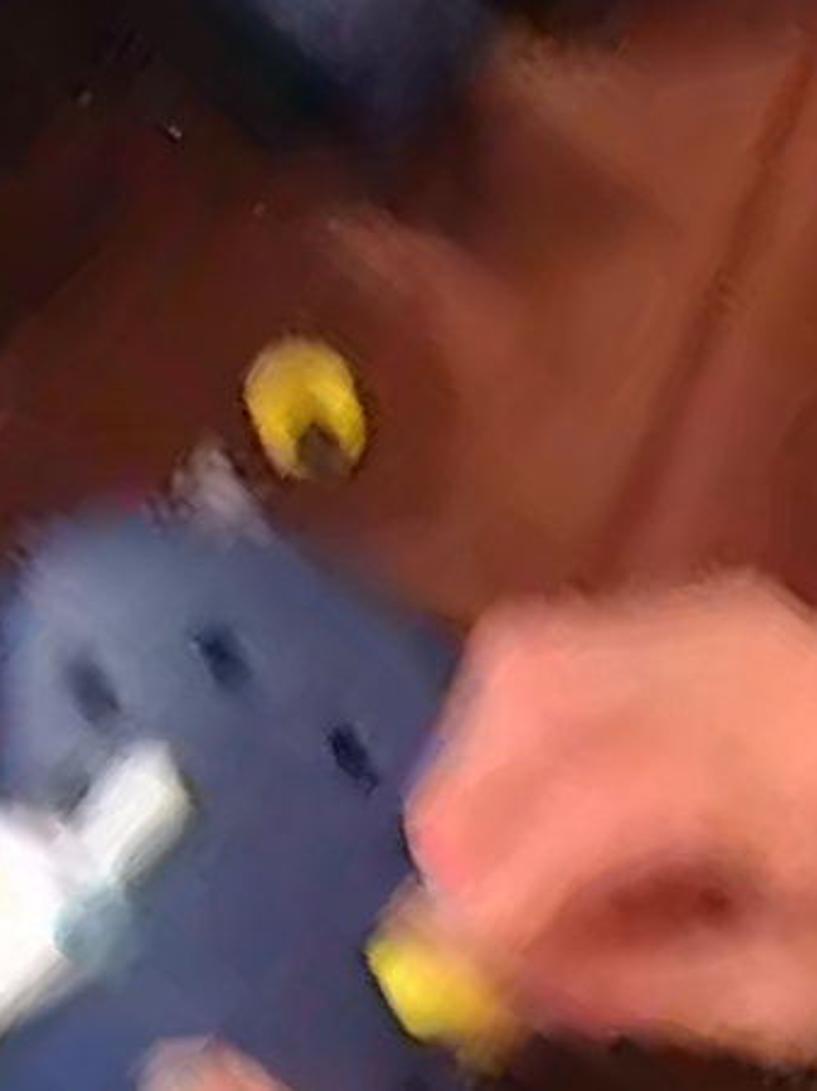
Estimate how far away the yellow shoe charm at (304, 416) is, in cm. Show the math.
Endpoints: (303, 335), (303, 481)
Physical size ≈ 3.4 cm
Size in pixels = 481 - 335 = 146 px
Focal length ≈ 1840 px
Depth = focal length · physical size / size in pixels = 1840 · 3.4 / 146 = 42.8 cm
